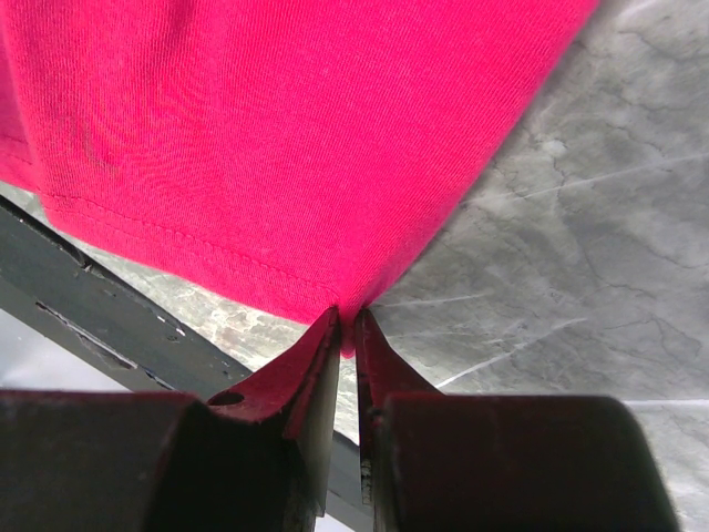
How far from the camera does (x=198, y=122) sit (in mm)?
113

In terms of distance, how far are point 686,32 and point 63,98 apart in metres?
0.14

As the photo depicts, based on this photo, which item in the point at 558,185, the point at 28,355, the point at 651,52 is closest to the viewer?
the point at 651,52

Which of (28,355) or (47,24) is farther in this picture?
(28,355)

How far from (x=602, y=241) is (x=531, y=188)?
0.02 metres

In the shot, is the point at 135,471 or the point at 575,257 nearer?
the point at 135,471

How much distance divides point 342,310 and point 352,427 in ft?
0.32

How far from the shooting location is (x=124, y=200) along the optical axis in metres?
0.14

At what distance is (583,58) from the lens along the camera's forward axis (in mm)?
76

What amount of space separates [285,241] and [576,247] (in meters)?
0.08

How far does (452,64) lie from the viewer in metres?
0.08

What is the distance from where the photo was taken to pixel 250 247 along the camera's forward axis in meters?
0.14

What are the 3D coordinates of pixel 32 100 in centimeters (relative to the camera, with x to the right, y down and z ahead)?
(-9.3, -4.6, 12.1)

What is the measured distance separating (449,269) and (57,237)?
0.582ft

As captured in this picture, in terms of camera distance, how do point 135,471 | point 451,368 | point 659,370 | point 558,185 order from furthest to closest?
point 451,368, point 659,370, point 558,185, point 135,471

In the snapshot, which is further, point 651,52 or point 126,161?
point 126,161

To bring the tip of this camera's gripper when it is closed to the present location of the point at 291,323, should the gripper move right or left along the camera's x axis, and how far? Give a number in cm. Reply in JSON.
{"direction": "left", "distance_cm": 2.3}

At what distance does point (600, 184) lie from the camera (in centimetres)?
9.0

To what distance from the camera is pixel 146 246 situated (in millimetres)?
153

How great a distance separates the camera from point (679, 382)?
0.388 ft

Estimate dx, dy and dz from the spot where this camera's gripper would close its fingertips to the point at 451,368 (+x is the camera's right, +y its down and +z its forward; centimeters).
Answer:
(3.6, 1.8, 0.3)

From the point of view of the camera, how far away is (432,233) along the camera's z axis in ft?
0.37

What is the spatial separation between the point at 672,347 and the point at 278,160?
11.3 cm

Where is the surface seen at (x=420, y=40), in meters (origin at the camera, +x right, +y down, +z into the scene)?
(0.011, -0.042, 0.081)

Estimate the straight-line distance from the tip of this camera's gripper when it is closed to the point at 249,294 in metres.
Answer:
0.04

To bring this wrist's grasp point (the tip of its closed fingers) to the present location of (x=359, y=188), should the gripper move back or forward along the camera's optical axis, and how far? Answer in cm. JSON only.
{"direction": "back", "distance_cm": 3.9}

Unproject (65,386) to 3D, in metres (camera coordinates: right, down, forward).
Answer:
(-0.238, 0.098, 0.345)
